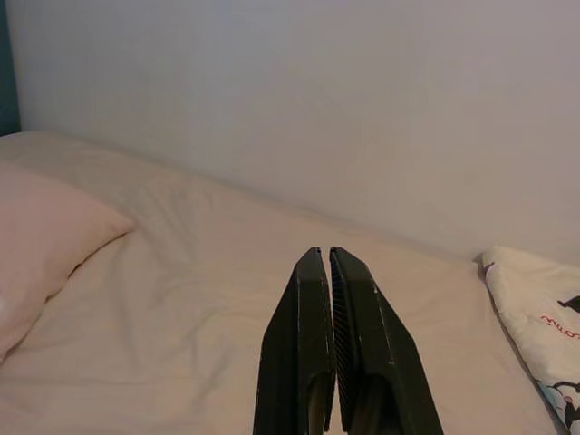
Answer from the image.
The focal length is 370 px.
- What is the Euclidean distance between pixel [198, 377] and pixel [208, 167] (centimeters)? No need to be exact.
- 55cm
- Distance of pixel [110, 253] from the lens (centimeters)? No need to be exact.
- 65cm
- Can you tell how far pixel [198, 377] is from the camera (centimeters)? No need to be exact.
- 50cm
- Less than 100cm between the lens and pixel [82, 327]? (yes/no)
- yes
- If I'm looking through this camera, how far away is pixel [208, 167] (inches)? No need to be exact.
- 36in
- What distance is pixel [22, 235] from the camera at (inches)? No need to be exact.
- 19in
